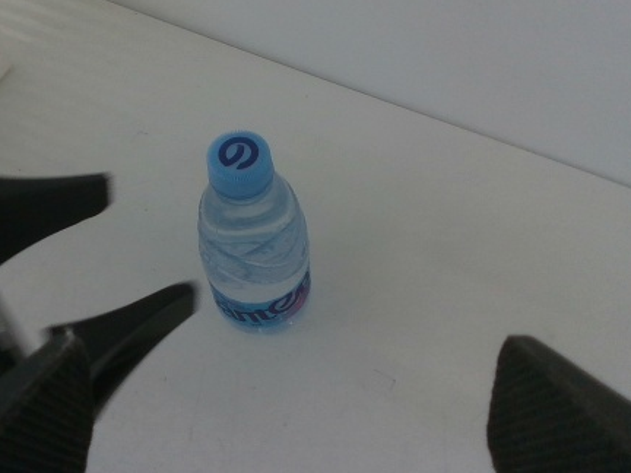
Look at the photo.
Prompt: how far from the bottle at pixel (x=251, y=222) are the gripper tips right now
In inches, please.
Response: 8.5

